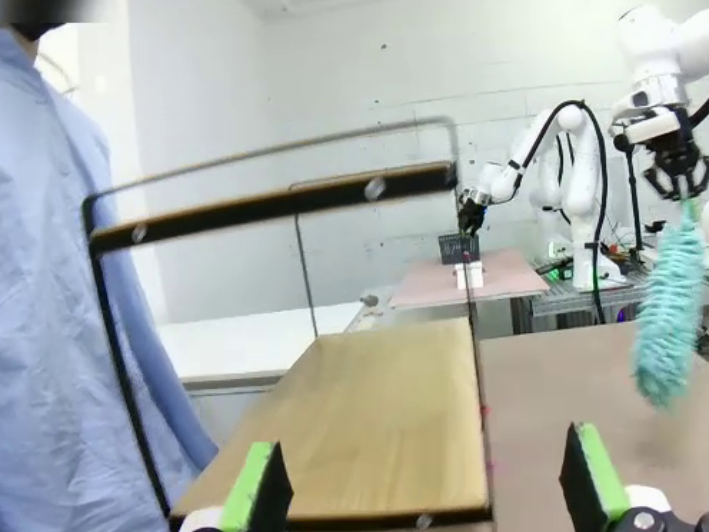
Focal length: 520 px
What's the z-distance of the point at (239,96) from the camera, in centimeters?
300.4 centimeters.
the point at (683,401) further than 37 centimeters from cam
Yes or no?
Yes.
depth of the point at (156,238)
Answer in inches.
10.4 inches.
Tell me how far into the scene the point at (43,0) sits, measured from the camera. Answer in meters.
0.443 meters.
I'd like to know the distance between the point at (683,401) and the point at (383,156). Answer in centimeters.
309.7 centimeters.
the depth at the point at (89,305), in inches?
19.3 inches.
